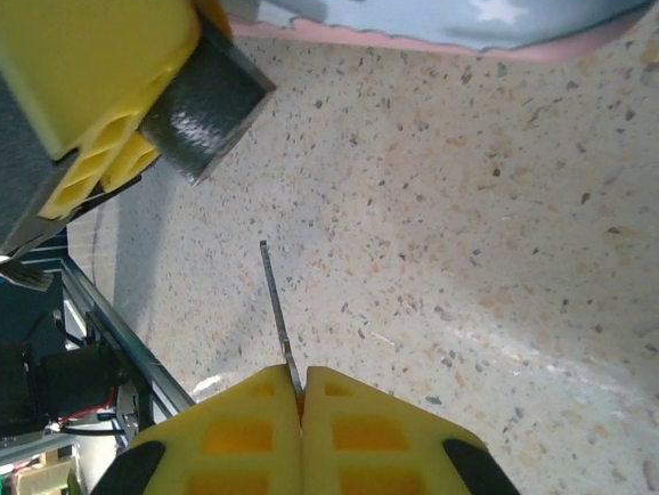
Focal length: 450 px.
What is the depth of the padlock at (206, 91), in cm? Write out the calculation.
Physical size ≈ 3.0 cm
Endpoints: (156, 147), (242, 52)
Size in the image = √((242 - 156)² + (147 - 52)²) = 128 px
Distance from the camera = focal length · physical size / size in the image = 450 · 3.0 / 128 = 10.5 cm
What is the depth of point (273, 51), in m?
0.191
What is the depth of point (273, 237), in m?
0.204
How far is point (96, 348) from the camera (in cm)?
44.0
